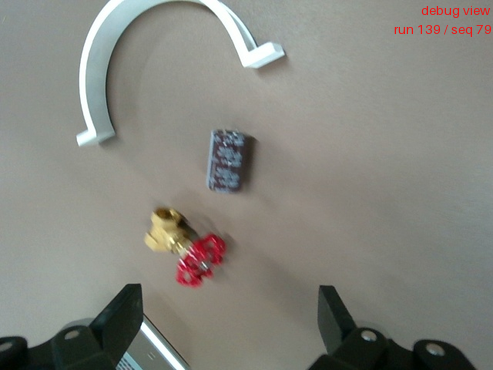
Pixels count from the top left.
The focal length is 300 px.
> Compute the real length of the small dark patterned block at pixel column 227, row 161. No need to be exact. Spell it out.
forty-seven millimetres
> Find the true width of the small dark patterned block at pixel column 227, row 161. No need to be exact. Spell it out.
twenty-seven millimetres
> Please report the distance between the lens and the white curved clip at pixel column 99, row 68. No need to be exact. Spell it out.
two hundred sixty-four millimetres
